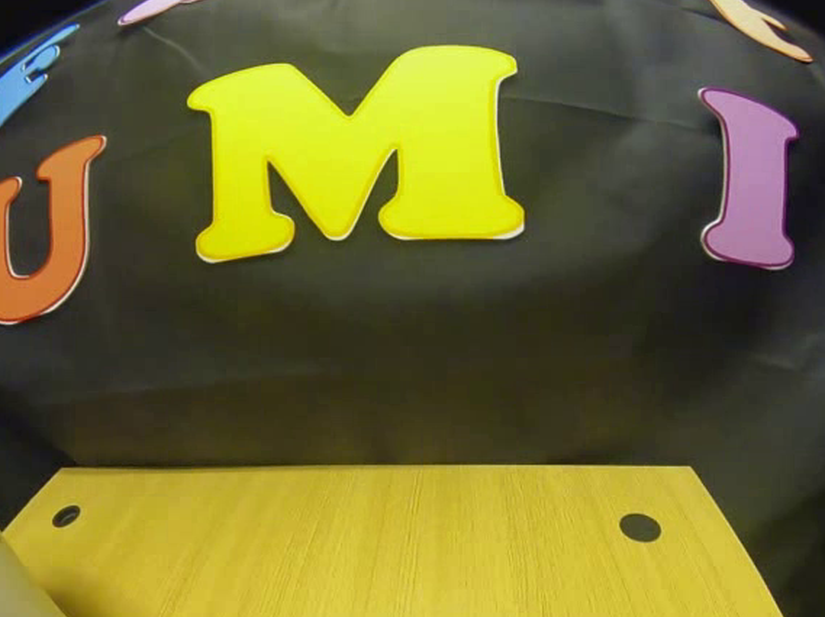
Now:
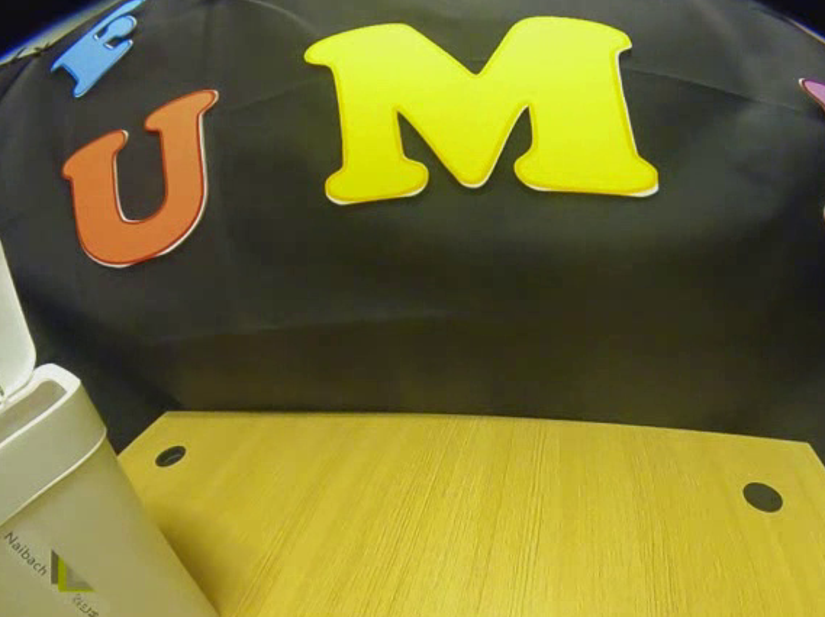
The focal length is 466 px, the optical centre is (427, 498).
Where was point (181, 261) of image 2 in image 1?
[65, 319]
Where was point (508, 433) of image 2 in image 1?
[384, 479]
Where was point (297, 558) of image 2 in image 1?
[187, 616]
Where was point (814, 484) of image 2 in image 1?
[694, 509]
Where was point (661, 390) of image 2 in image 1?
[534, 427]
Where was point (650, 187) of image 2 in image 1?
[515, 228]
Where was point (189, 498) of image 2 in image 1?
[85, 561]
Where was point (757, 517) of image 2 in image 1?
[634, 548]
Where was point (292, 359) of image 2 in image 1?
[173, 415]
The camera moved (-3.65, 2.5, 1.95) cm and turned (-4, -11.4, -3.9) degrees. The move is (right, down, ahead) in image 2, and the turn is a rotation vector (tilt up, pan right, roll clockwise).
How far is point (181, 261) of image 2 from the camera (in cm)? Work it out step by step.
In image 1: (65, 319)
Lens distortion: too large to triangulate
Depth ≈ 49.0 cm
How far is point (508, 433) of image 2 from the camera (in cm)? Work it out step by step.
In image 1: (384, 479)
Lens distortion: too large to triangulate
Depth ≈ 60.7 cm
